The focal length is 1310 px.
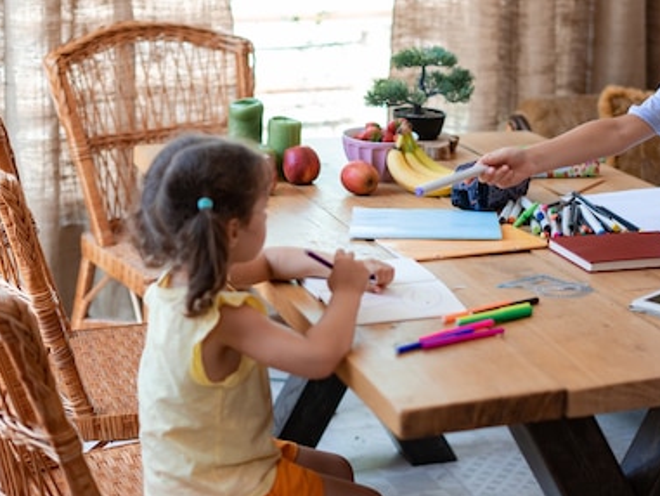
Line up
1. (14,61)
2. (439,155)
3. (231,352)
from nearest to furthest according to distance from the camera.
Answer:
(231,352) < (439,155) < (14,61)

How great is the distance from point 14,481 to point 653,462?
36.0 inches

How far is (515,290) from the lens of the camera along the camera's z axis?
6.53 ft

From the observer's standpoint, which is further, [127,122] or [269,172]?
[127,122]

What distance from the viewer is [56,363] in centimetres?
220

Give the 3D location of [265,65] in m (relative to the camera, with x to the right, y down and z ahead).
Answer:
(-0.18, -0.52, 3.72)

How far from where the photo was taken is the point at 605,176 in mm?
2727

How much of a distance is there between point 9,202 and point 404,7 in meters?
1.87

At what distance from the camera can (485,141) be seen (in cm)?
300

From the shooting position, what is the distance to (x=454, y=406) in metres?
1.56

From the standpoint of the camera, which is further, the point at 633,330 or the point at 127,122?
the point at 127,122

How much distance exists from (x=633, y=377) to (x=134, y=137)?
1.91m

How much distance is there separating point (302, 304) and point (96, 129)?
1.52m

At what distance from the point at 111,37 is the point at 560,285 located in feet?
5.21

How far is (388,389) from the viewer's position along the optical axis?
5.27 ft

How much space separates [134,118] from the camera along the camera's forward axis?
3377mm

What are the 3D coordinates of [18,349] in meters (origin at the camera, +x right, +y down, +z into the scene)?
(-0.36, 0.12, 1.55)

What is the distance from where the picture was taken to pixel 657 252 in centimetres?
210

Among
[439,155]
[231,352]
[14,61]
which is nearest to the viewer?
[231,352]

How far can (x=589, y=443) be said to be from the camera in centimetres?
181

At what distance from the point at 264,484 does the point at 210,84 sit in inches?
72.5

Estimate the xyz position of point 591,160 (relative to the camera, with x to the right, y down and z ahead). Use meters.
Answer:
(0.51, -0.17, 2.54)

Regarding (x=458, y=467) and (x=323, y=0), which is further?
(x=323, y=0)
